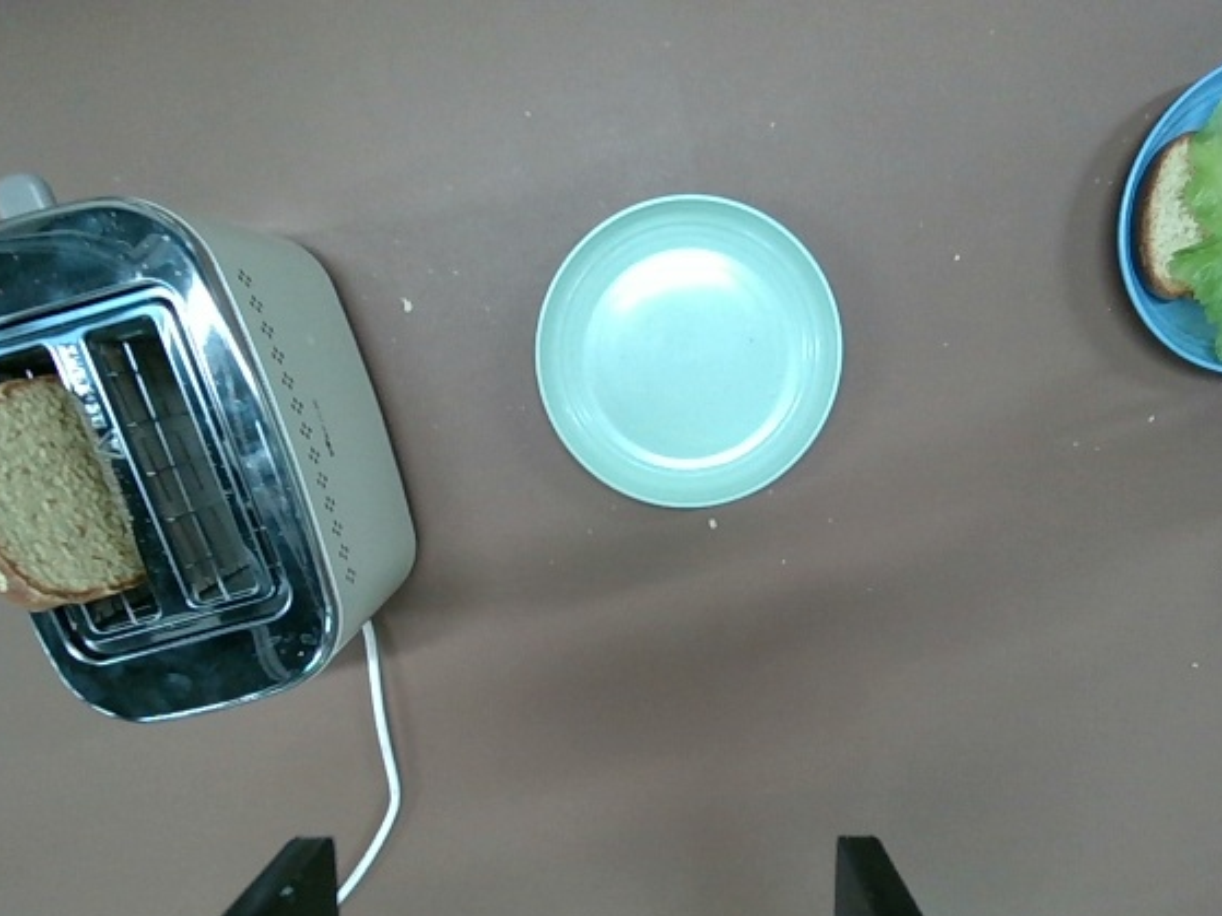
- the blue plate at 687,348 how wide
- roughly 19.8 centimeters
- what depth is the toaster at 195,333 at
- roughly 39.0 centimeters
